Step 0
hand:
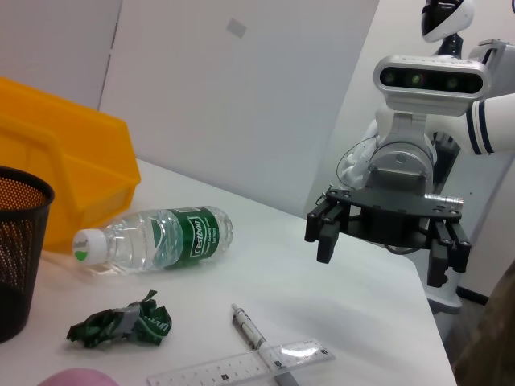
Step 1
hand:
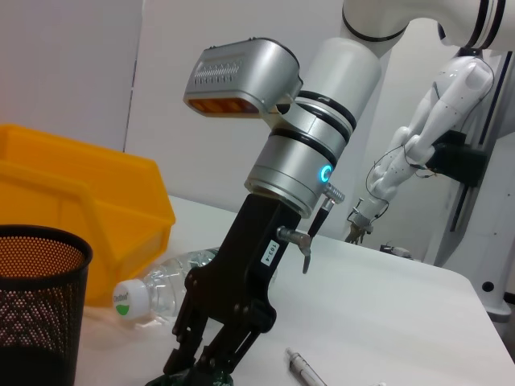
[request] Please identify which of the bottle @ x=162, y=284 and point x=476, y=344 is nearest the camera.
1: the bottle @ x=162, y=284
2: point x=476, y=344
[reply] 1
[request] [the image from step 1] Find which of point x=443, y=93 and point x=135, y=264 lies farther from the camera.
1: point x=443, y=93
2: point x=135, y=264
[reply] 1
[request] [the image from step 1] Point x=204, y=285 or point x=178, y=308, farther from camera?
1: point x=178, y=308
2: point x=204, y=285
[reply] 1
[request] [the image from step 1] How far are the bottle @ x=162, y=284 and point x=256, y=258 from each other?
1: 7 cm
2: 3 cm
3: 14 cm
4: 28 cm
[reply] 3
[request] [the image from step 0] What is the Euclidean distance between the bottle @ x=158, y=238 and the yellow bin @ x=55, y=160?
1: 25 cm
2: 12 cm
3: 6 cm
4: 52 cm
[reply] 2
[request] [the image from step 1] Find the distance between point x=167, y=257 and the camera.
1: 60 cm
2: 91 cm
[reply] 1
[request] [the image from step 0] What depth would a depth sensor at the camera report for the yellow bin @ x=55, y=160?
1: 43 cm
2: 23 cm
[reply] 1
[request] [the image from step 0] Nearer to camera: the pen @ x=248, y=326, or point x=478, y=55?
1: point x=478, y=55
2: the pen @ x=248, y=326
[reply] 2
